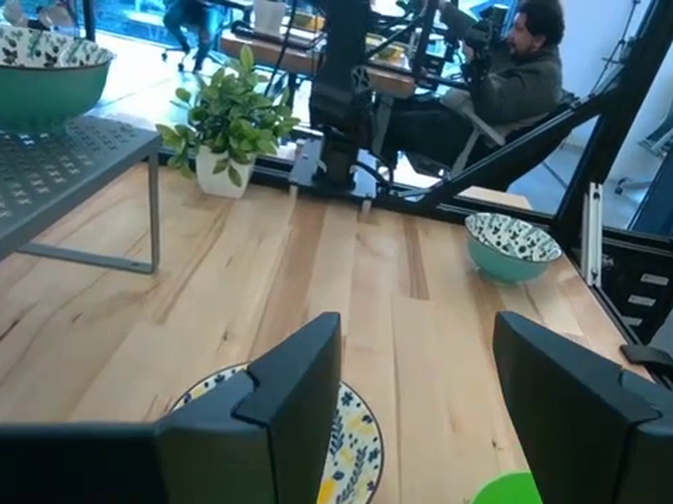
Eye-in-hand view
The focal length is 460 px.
Question: I need to center on the yellow patterned bowl at (352, 471). Shift left or right? Tell me briefly.
Answer: Left, as far as I can tell.

Question: Gripper-to-green bowl at (18, 76) alignment offset, please. Round it. Tell me briefly.
Answer: Translate 23 cm to the left and 7 cm up.

Question: how far ahead along the gripper direction is the green bowl at (18, 76)
Round it. Tell me briefly.
Answer: Roughly 19 cm.

Question: Measure how far the yellow patterned bowl at (352, 471) sits above or below the gripper's centerline in the wrist view. Round it. Tell me briefly.
Answer: Go 16 cm down.

